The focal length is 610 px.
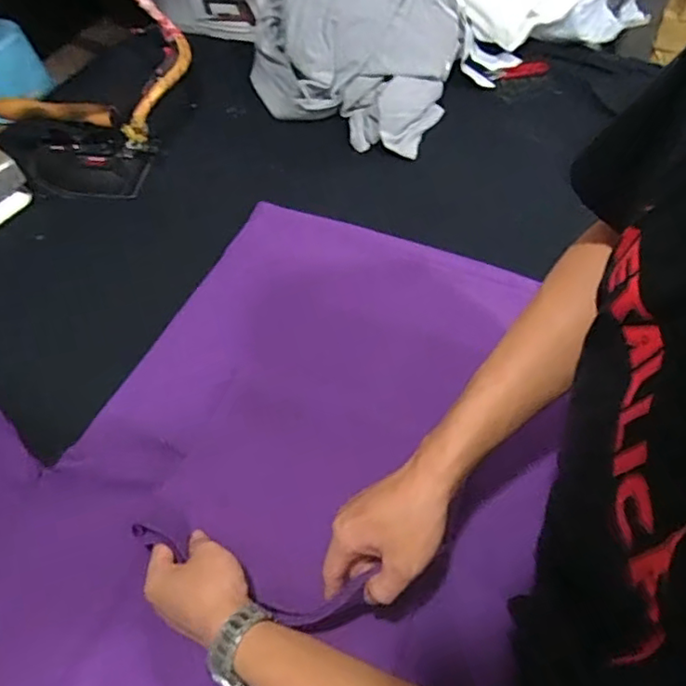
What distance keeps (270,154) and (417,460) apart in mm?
586

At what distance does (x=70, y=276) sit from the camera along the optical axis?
0.89 metres

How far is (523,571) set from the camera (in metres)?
0.60

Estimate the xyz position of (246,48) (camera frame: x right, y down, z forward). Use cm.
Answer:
(-17.0, -52.2, 103.8)

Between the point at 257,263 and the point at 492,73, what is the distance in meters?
0.53

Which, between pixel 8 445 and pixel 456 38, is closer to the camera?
pixel 8 445

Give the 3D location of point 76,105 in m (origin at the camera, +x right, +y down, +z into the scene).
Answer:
(-0.368, -0.330, 0.823)

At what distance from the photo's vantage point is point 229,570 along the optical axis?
1.718ft

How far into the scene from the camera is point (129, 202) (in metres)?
0.89

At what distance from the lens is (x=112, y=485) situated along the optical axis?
25.48 inches

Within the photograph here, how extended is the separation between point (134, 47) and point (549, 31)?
2.358 ft

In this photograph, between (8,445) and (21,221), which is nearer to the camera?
(8,445)

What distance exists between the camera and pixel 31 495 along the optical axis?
662mm

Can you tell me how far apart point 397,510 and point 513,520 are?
0.20 meters

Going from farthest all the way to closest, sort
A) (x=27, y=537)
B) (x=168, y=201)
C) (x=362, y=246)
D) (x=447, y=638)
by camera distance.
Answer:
(x=168, y=201) > (x=362, y=246) > (x=27, y=537) > (x=447, y=638)

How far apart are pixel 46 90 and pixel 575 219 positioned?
3.145ft

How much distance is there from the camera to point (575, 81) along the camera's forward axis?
927 millimetres

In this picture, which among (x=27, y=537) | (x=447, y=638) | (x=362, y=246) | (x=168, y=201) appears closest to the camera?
(x=447, y=638)

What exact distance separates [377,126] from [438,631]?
2.160ft

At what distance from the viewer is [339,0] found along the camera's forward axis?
0.88m

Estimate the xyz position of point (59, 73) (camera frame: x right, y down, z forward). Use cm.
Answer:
(-51.1, -48.8, 107.1)

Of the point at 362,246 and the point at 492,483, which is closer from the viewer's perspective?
the point at 492,483

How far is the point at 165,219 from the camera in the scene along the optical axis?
889 mm
